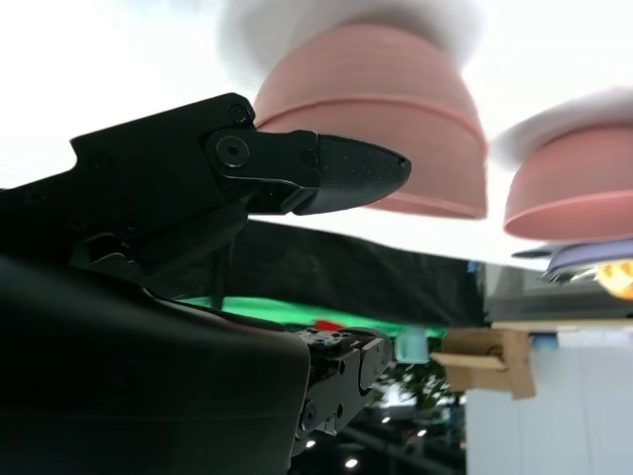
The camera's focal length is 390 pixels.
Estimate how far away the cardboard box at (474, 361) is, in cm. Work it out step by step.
Real size: about 42.8 cm
Edge pixels: (435, 359), (530, 366)
Size in the image = sqrt((530 - 435)^2 + (366 - 359)^2) = 95 px
Distance = focal length * real size / size in the image = 390 * 42.8 / 95 = 175.7 cm
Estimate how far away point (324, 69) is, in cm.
14.6
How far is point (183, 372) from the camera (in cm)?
6.3
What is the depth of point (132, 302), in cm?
6.1
